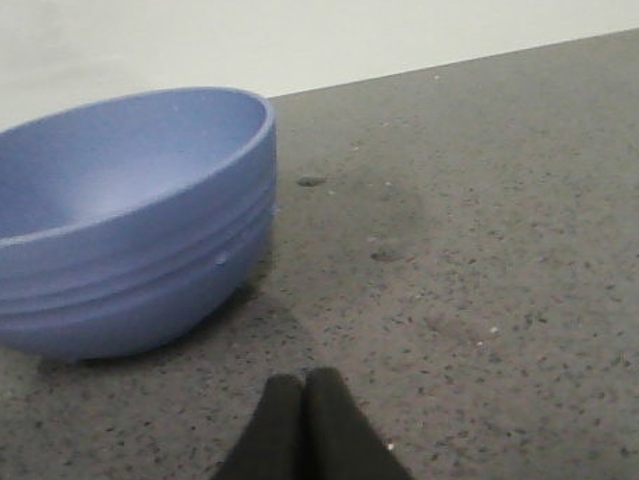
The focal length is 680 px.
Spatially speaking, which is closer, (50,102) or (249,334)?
(249,334)

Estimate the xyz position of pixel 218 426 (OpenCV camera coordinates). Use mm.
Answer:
(-33, 60, 221)

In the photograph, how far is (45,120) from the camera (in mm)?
334

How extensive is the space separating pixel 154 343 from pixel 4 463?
0.061 meters

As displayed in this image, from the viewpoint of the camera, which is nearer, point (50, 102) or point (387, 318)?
point (387, 318)

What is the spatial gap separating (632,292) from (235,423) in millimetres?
145

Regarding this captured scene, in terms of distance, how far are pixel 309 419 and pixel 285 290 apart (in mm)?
191

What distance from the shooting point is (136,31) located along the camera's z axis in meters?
0.538

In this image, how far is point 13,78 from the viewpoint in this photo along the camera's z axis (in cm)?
54.6

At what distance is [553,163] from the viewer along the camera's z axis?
13.82 inches

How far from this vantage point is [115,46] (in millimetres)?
542

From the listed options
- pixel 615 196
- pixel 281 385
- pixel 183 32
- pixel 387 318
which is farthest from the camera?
pixel 183 32

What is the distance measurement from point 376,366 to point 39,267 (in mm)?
112

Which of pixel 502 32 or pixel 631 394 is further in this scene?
pixel 502 32

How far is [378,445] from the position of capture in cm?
8.8

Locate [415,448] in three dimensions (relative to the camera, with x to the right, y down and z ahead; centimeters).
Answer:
(2.7, 6.0, 19.6)

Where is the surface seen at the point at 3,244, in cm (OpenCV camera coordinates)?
(-9.1, 0.1, 19.5)

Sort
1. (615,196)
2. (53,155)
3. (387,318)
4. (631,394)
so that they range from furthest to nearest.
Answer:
(53,155) → (615,196) → (387,318) → (631,394)

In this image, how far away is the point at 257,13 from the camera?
54.0 centimetres

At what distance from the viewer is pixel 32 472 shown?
0.218 metres

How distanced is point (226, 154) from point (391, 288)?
101 millimetres

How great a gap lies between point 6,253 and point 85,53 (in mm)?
390

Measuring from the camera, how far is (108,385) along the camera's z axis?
0.823 feet
